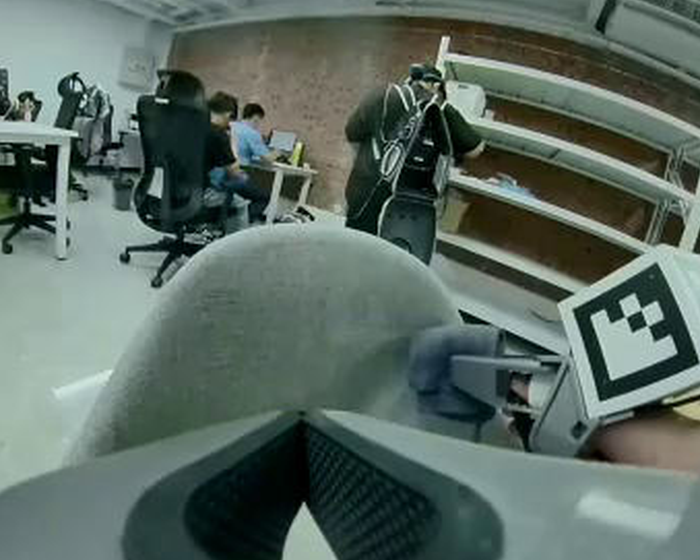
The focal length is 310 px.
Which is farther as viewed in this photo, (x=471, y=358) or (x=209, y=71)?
(x=209, y=71)

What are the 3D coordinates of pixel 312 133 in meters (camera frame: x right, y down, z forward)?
(-0.356, -1.532, 3.027)

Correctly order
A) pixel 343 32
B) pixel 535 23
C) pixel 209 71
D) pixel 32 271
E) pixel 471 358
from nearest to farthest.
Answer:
pixel 471 358
pixel 32 271
pixel 535 23
pixel 343 32
pixel 209 71

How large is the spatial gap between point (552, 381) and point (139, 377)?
0.832ft

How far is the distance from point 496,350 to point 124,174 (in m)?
5.385

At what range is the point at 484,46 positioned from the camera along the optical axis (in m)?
2.214

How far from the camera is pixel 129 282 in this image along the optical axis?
142.5cm

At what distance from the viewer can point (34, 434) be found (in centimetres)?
55.9

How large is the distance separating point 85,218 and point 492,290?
11.164 feet

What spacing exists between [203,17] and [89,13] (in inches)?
63.66

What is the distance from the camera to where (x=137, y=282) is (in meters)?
1.457

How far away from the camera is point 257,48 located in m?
3.104

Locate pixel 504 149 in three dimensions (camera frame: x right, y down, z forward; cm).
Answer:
(127.8, -102.3, 233.2)

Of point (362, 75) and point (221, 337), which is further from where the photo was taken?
point (362, 75)

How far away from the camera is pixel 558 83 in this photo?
162.9 centimetres

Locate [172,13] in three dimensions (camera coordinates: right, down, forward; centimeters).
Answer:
(-244.3, -390.8, 314.2)

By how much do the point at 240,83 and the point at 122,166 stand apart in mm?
2422

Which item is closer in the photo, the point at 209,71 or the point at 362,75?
the point at 362,75

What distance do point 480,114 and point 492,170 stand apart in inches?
21.80

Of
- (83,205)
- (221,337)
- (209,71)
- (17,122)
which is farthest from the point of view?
(209,71)

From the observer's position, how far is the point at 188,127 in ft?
4.167

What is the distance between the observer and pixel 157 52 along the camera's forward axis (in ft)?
11.494

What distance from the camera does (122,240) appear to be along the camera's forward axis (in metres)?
1.838
